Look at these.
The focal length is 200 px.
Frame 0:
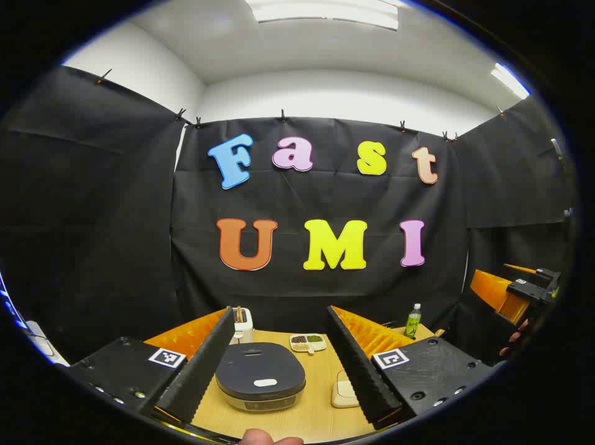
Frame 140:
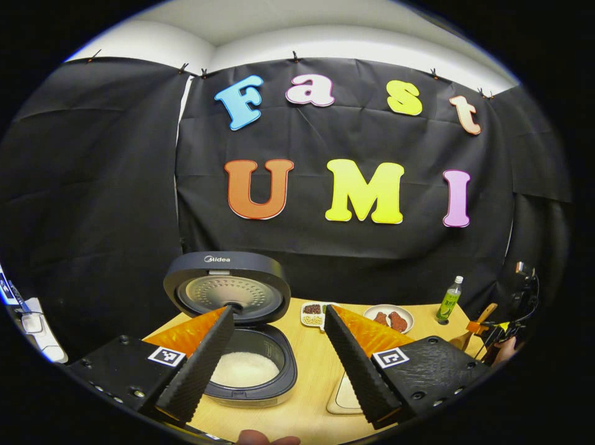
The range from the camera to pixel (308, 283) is 32.6 inches.
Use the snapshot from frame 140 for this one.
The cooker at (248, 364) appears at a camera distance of 13.2 inches.
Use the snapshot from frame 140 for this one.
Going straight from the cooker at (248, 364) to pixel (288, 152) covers 33.6 inches.
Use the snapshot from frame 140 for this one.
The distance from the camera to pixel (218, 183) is 33.0 inches.
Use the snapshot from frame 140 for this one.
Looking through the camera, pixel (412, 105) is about 25.3 inches away.
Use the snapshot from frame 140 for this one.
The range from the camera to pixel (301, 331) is 20.4 inches.
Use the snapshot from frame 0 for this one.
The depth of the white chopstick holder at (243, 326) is 23.1 inches.
